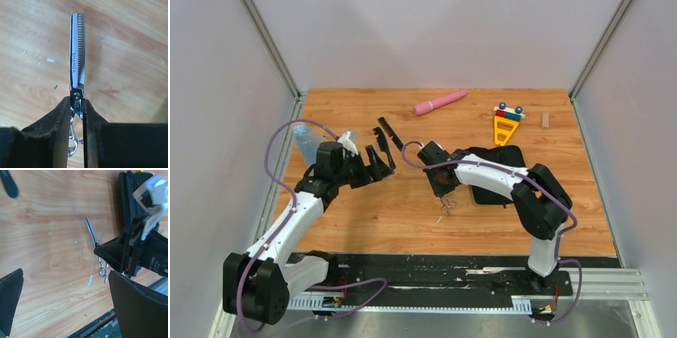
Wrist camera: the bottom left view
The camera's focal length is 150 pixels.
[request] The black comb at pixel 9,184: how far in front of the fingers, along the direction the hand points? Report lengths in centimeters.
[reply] 15.6
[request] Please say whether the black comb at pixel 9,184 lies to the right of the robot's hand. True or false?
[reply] false
